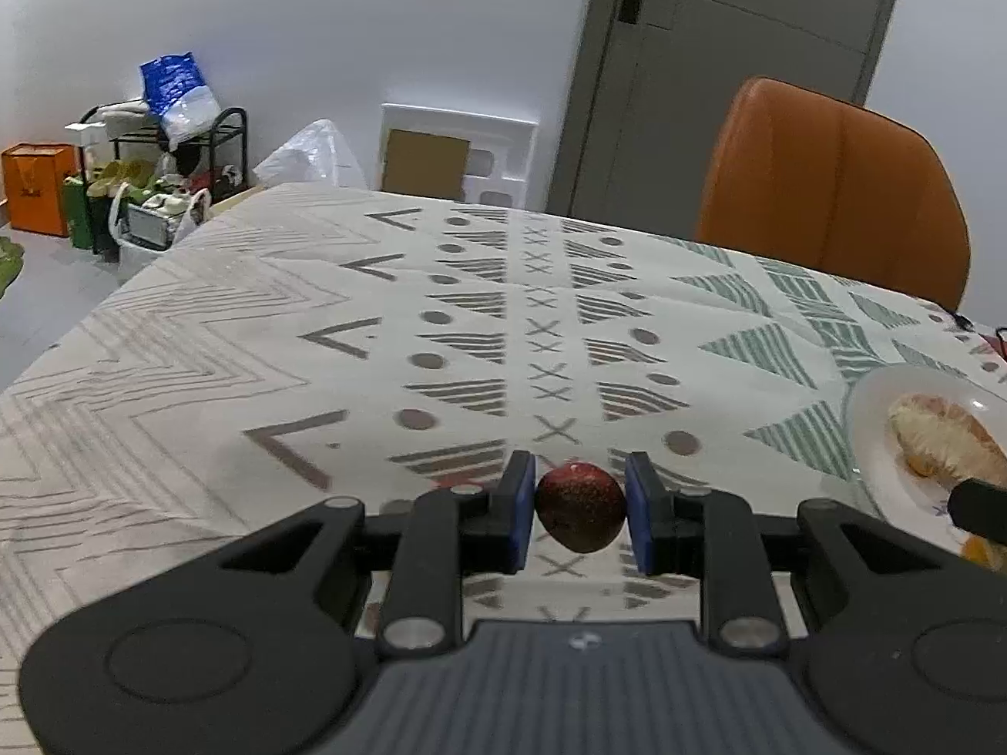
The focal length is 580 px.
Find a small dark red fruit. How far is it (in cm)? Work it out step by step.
Location: (582, 507)
Opposite edges: (550, 536), (611, 475)
Size in the image = sqrt((611 - 550)^2 + (536 - 475)^2) = 86 px
Actual size ≈ 2.0 cm
Depth = focal length * actual size / size in the image = 580 * 2.0 / 86 = 13.5 cm
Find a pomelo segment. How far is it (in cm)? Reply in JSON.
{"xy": [948, 440], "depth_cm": 18.7}
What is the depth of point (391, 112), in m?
1.517
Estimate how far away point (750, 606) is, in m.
0.065
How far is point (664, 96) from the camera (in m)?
1.557
